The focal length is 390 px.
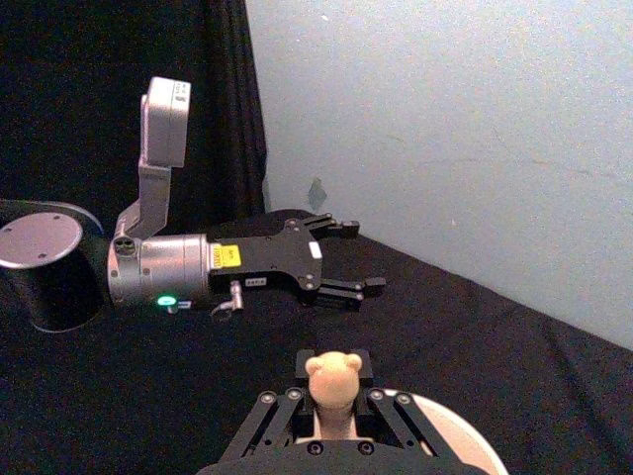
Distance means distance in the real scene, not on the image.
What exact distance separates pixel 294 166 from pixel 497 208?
48.9 cm

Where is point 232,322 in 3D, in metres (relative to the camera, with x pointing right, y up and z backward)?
(-0.102, -0.106, -0.489)

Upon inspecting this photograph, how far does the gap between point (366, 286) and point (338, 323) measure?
0.160 meters

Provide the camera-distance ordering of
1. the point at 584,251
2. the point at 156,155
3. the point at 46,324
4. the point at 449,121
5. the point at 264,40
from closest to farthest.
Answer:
the point at 156,155 < the point at 46,324 < the point at 584,251 < the point at 449,121 < the point at 264,40

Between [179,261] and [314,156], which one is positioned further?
[314,156]

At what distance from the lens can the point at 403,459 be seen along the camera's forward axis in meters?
0.093

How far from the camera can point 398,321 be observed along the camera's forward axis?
0.478m

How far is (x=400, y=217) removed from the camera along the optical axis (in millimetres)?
653

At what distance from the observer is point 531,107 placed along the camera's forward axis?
43.7 cm

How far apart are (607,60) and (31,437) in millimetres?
626

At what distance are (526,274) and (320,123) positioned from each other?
0.458m

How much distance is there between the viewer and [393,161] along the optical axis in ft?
2.078

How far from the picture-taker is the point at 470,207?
0.537 metres

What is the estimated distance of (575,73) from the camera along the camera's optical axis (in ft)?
1.295

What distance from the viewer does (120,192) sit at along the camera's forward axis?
0.853 m

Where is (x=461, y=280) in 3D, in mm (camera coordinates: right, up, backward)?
(211, -61, -556)

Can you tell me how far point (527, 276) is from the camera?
1.613 ft

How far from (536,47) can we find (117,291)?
47.8cm

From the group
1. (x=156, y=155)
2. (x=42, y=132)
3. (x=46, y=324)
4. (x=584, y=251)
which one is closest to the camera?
(x=156, y=155)

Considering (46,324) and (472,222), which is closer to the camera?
(46,324)

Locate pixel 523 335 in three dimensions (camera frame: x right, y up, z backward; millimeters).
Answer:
(236, -110, -434)

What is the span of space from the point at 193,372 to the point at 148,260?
0.159 metres

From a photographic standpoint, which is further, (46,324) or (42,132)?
(42,132)
